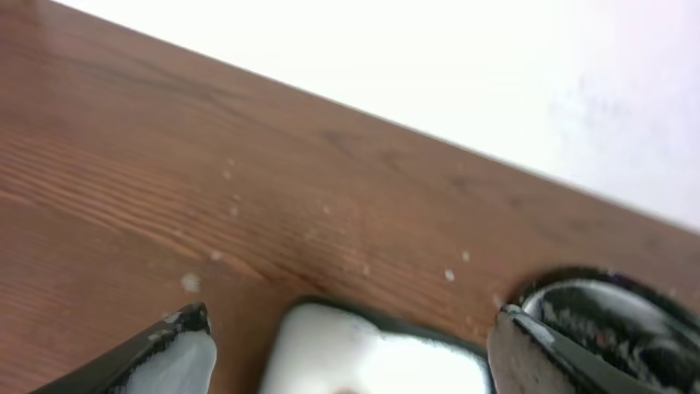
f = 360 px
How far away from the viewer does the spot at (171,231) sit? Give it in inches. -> 13.7 in.
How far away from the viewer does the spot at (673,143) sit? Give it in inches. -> 21.0 in.
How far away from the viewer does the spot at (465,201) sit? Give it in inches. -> 19.9 in.
